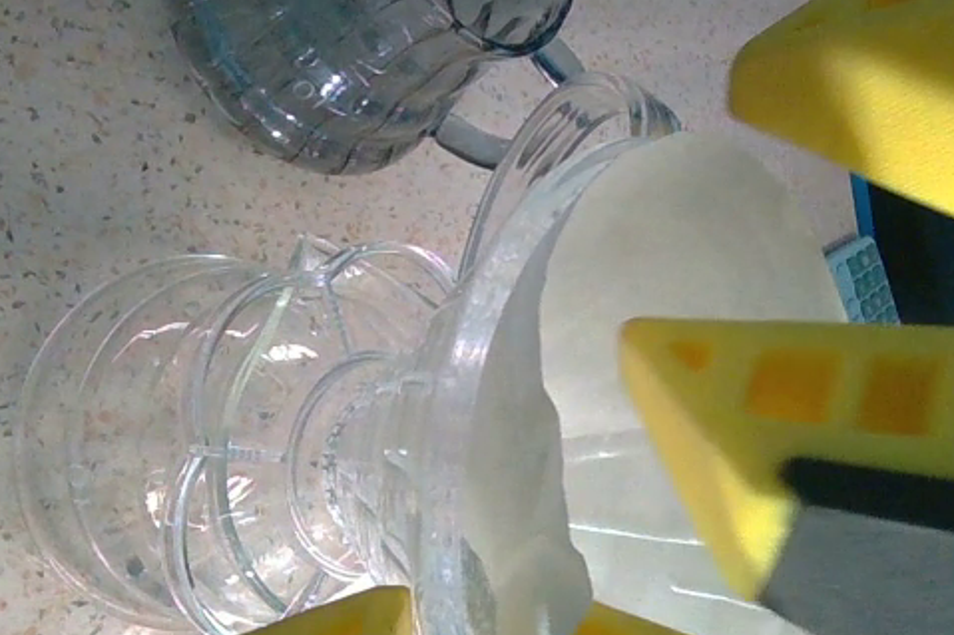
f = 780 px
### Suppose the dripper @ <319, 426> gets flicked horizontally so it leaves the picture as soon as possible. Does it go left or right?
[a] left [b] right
a

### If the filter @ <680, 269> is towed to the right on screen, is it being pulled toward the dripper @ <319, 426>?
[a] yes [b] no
b

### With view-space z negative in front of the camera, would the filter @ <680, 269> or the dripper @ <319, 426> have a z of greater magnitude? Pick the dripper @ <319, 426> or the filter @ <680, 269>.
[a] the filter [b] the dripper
b

